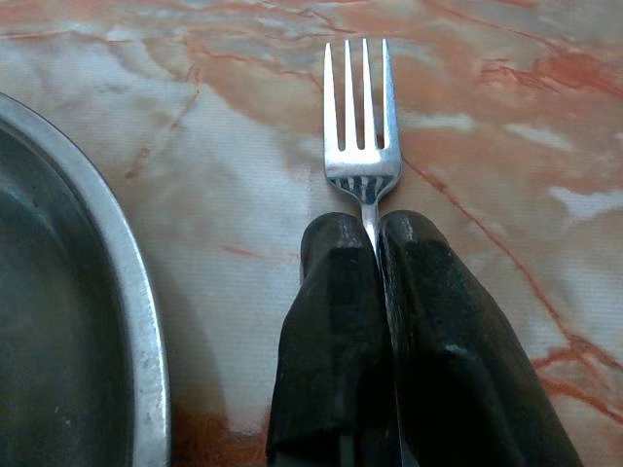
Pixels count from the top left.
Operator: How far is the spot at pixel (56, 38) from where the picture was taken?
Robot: 15.8 centimeters
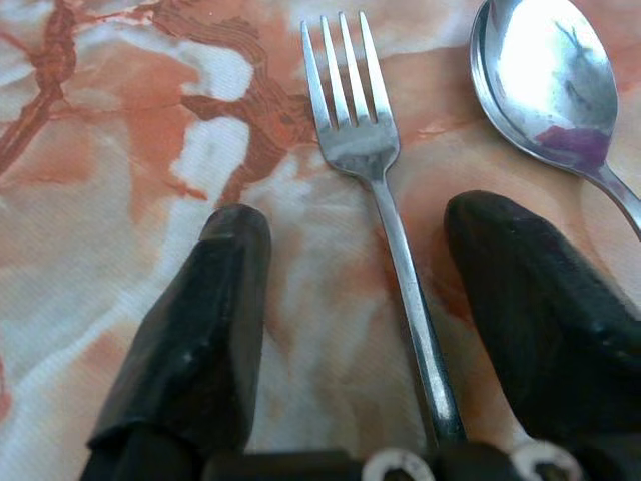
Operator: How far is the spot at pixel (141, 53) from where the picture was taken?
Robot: 14.7 centimeters
